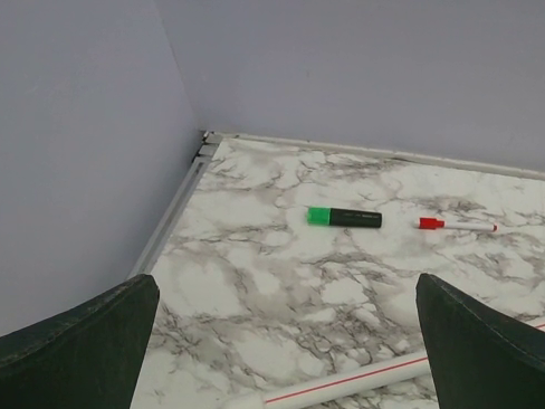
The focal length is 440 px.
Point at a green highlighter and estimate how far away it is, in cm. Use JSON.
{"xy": [318, 215], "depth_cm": 62.1}
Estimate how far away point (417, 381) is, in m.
0.487
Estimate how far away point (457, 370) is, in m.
0.109
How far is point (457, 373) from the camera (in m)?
0.109
